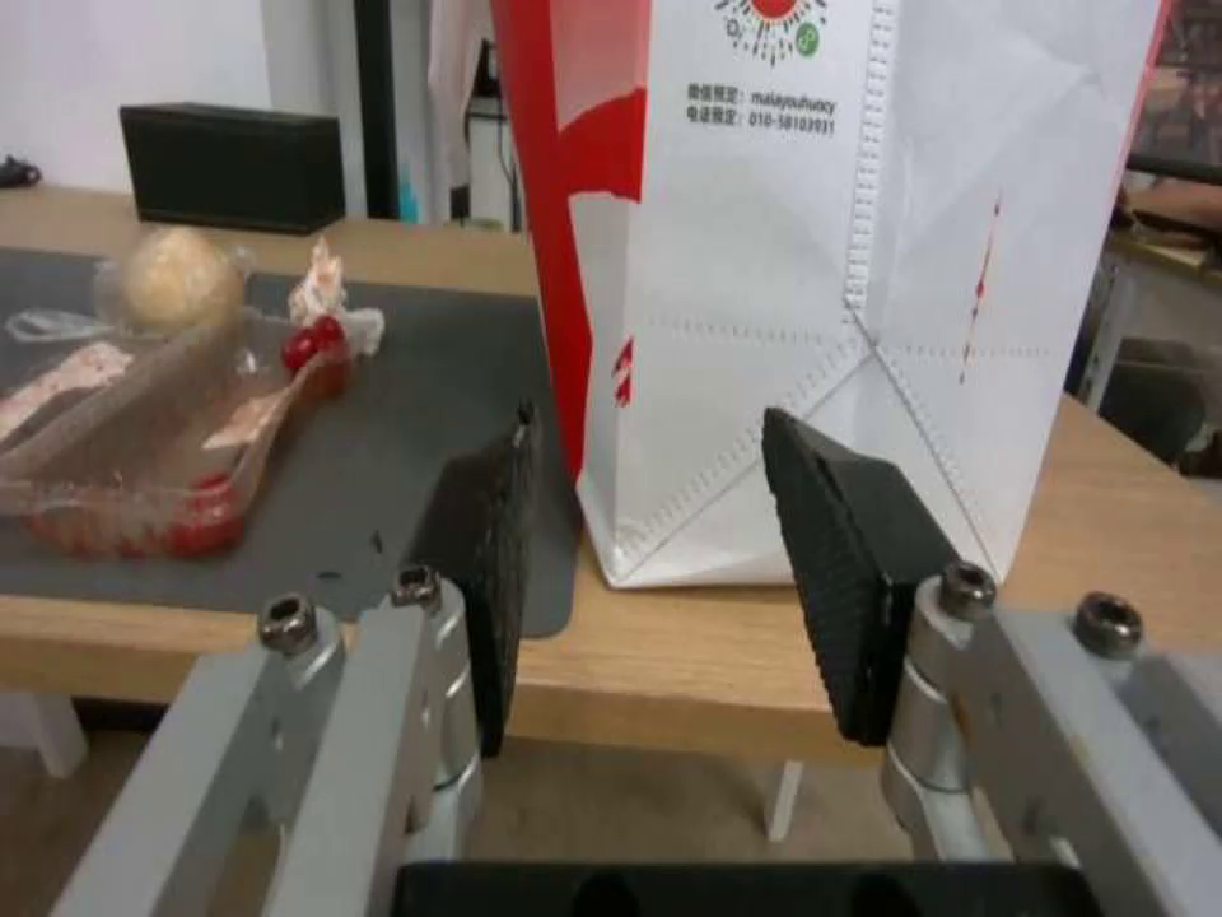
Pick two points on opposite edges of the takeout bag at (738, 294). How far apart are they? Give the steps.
True size ~ 24.4 cm
Edges: (541, 294), (1087, 294)
Size in the image = 1087 - 541 = 546 px
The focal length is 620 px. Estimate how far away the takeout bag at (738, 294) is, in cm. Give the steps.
Distance = focal length * true size / size in the image = 620 * 24.4 / 546 = 27.7 cm
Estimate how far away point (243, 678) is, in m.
0.070
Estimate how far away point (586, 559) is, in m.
0.315
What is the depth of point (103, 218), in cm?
73.7
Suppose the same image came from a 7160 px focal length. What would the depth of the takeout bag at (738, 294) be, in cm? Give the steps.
Distance = focal length * true size / size in the image = 7160 * 24.4 / 546 = 320.0 cm
